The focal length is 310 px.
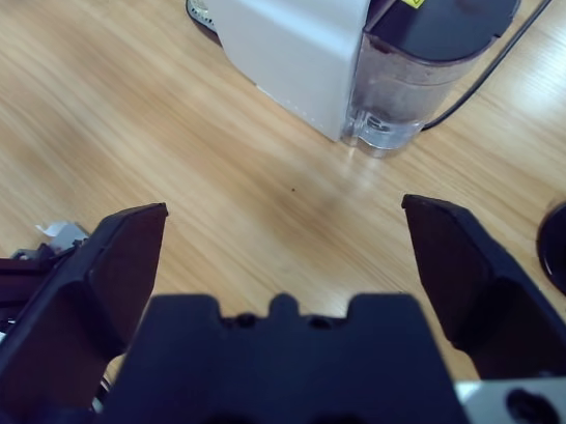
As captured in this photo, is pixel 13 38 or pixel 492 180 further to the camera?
pixel 13 38

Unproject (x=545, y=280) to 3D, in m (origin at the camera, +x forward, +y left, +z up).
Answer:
(0.309, -0.268, -0.070)

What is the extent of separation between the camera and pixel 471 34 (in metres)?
0.190

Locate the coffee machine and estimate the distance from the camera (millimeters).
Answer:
(294, 32), 240 millimeters

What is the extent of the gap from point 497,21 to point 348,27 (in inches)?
3.55

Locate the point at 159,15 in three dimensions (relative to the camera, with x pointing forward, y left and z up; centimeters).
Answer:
(42.3, 16.8, 26.7)

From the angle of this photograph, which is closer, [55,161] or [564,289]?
[564,289]

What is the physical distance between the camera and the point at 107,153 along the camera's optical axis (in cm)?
38.8

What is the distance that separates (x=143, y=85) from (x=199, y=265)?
0.811 feet

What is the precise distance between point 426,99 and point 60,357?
0.257 meters

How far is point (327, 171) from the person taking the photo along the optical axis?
0.356 meters

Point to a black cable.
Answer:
[509,47]

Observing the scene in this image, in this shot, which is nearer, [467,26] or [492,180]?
[467,26]

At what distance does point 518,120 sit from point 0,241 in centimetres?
63.5

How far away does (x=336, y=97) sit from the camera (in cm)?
27.6

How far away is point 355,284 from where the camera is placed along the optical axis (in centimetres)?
32.7

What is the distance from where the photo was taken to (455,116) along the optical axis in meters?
0.353

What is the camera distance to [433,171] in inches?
13.52

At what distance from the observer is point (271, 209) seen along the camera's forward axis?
0.353 m
